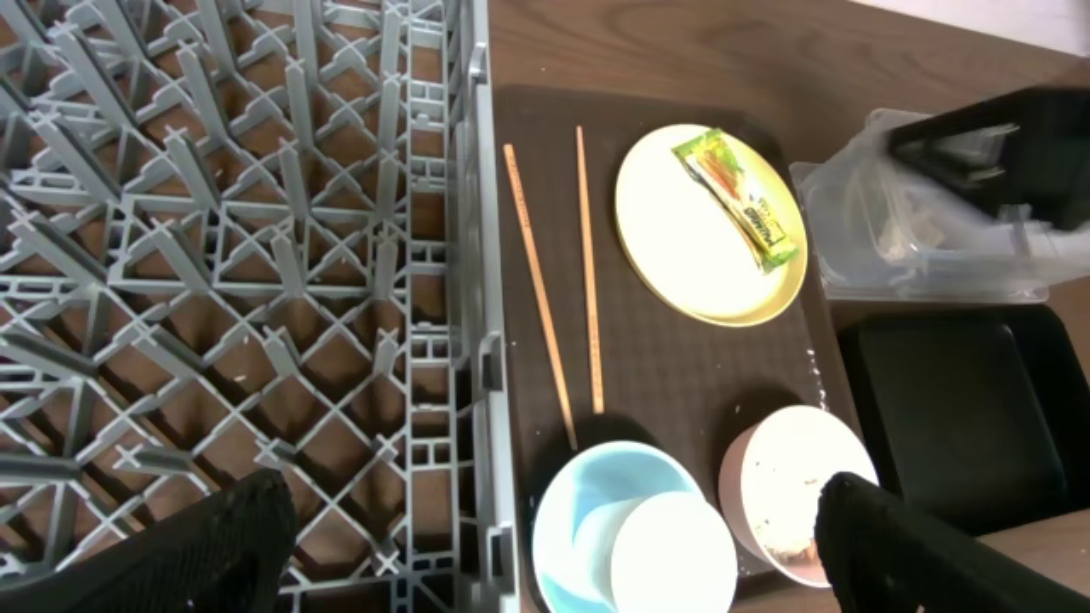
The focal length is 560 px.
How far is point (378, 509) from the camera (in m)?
0.334
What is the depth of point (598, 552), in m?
0.309
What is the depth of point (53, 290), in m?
0.306
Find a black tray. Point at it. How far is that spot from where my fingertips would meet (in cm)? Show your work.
Where the fingertips would meet: at (543, 503), depth ~ 9.5 cm
Black tray: at (966, 380), depth ~ 52.9 cm
Ahead = object depth - fingertip depth = 52.9 - 9.5 = 43.4 cm
Right of the fingertips ~ 40.4 cm
Down from the fingertips ~ 3.7 cm
Straight-line distance = sqrt(ahead**2 + right**2 + down**2) = sqrt(43.4**2 + 40.4**2 + 3.7**2) = 59.4 cm
